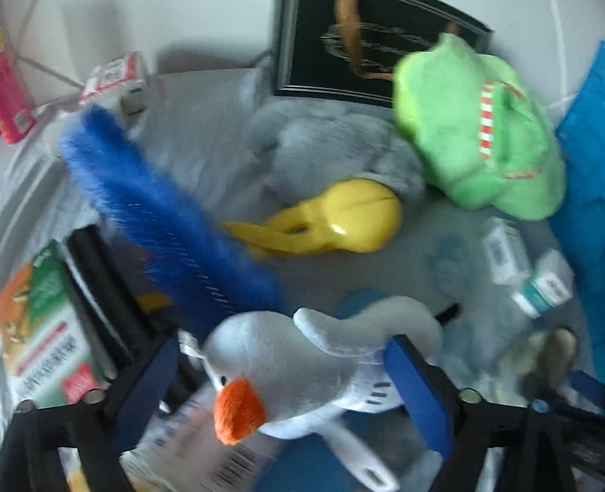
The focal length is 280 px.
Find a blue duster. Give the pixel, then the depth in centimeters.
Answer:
(160, 217), 14.6 centimeters

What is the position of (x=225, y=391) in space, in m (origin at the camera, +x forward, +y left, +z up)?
(0.087, 0.027, -0.052)

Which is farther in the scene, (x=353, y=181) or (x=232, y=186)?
(x=232, y=186)

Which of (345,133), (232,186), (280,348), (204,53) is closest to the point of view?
(280,348)

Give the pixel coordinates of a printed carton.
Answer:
[42,326]

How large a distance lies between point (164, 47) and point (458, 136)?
16.60 inches

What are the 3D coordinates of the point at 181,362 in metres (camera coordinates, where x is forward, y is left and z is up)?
(0.133, 0.065, -0.063)

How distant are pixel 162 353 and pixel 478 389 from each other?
0.22 m

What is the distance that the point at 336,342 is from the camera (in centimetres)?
10.2

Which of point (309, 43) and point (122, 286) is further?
point (309, 43)

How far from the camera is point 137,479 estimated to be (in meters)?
0.08

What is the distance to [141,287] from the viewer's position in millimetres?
170

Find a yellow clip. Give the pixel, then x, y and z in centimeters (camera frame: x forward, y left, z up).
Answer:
(333, 217), at (17.7, -1.9, 1.8)

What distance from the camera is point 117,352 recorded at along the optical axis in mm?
123

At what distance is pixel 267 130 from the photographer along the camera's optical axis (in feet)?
0.69

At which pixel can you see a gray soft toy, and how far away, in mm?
(333, 153), 186 mm

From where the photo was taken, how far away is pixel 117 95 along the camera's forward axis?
0.745 feet

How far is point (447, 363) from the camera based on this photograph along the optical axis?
0.18 m

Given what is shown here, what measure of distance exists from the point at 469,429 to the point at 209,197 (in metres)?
0.23

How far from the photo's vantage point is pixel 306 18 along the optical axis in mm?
228

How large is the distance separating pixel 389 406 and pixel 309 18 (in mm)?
343

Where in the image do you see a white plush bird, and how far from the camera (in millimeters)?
(310, 367), 98 millimeters
